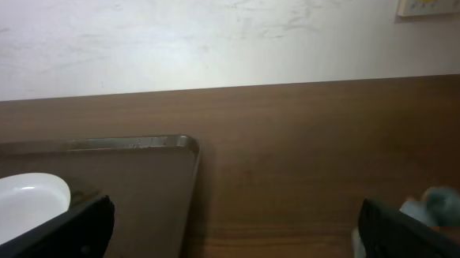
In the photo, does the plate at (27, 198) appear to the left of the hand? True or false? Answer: True
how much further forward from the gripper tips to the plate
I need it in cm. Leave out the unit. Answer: 18.9
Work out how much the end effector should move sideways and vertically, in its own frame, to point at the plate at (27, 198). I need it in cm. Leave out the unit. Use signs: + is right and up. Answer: -27.9, -17.2
